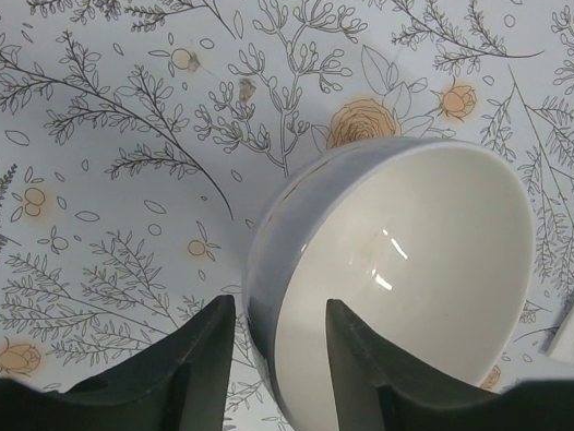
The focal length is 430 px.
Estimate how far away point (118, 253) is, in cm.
21.2
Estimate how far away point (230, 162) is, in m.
0.211
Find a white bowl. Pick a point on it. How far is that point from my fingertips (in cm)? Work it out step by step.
Where the fingertips would meet: at (278, 307), depth: about 14.9 cm
White bowl: at (411, 230), depth: about 19.8 cm
Ahead = object depth - fingertip depth = 19.8 - 14.9 = 4.9 cm
Right of the fingertips: about 6.1 cm
Down from the fingertips: about -3.0 cm
Total distance = sqrt(ahead^2 + right^2 + down^2) = sqrt(4.9^2 + 6.1^2 + (-3.0)^2) = 8.4 cm
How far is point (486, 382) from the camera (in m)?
0.275
